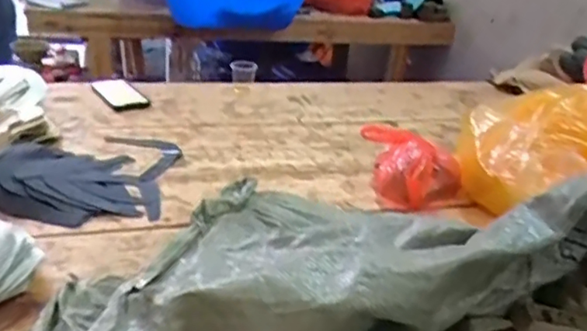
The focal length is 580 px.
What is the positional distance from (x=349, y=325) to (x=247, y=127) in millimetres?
706

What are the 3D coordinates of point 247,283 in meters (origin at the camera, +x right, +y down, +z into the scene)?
(-0.039, 0.099, 0.483)

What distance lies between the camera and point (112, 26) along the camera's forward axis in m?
1.888

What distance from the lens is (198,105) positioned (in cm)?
118.4

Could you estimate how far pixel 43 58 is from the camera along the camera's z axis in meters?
2.495

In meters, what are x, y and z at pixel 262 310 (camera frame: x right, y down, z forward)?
(-0.026, 0.119, 0.473)

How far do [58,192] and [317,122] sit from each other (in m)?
0.554

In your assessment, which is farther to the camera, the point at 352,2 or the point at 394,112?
the point at 352,2

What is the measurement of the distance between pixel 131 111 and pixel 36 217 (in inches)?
16.70

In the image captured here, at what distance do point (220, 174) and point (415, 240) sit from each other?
434 millimetres

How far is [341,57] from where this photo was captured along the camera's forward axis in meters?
2.264

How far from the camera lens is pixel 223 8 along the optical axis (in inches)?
68.22

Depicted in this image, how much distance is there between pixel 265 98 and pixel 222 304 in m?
0.862

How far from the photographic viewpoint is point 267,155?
1025mm

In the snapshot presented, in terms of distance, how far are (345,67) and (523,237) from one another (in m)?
1.879

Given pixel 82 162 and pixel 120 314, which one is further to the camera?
pixel 82 162

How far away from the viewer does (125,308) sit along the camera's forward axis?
53.3 centimetres

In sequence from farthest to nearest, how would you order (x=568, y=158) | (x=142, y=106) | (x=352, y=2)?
(x=352, y=2) > (x=142, y=106) > (x=568, y=158)

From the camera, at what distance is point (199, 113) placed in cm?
116.9

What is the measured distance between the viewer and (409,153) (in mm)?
898

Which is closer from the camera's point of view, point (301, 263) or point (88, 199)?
point (301, 263)

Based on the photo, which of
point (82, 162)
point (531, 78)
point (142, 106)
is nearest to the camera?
point (82, 162)

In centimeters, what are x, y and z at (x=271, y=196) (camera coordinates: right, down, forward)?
(-3.2, 4.5, 84.0)
